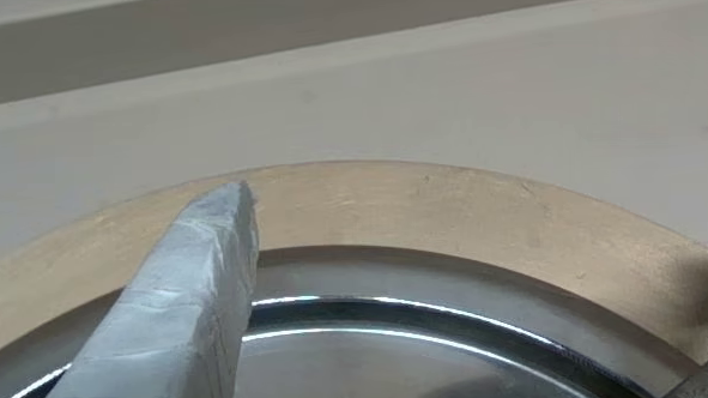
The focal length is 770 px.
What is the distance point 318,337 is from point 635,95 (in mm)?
99

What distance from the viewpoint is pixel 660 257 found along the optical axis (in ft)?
0.55

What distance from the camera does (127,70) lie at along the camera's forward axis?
0.21 meters

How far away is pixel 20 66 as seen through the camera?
0.20 metres

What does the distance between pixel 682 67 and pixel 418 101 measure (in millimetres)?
68

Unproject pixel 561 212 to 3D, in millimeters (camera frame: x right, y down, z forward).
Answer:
(48, 3, 175)

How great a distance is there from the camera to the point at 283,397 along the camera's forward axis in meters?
0.16

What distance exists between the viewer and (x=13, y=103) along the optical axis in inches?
8.21

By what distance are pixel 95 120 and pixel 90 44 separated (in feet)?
0.06

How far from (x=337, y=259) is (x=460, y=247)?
0.03 m

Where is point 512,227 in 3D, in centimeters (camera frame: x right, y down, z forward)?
(3.6, 0.6, 17.4)

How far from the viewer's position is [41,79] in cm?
20.5

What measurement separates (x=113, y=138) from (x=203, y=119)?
0.074 ft

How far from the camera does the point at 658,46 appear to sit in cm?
19.6

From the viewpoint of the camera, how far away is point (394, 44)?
0.672ft

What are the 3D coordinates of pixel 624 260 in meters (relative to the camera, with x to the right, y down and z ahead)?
(0.061, 0.014, 0.168)

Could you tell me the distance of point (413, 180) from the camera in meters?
0.18

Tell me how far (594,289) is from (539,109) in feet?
0.17
